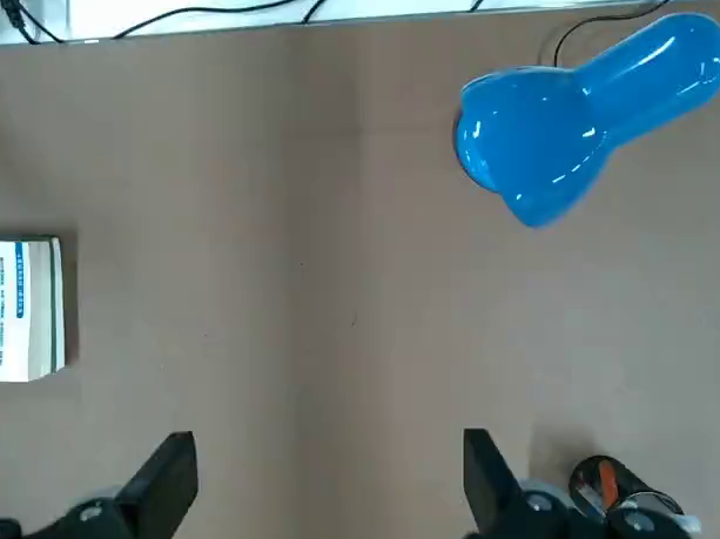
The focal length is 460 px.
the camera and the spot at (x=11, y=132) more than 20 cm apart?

Yes.

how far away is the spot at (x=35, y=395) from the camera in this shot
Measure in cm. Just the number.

59.1

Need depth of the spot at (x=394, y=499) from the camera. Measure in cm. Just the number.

58.9

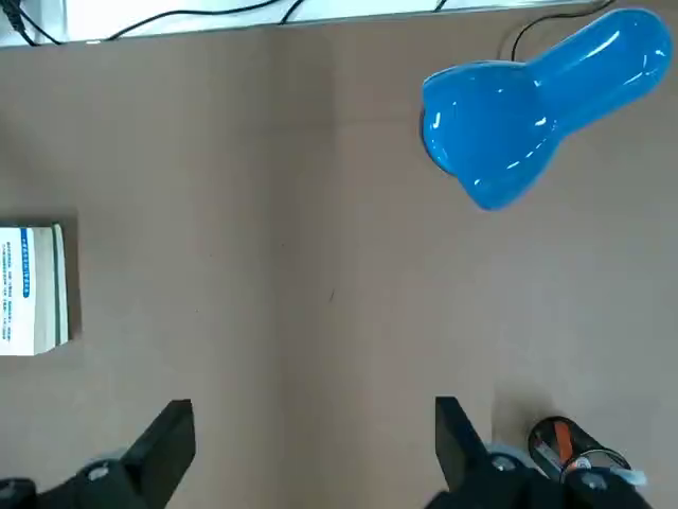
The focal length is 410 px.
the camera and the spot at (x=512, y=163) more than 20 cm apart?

Yes.

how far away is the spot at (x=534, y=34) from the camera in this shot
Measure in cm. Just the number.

55.6

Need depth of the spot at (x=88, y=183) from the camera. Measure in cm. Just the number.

57.5

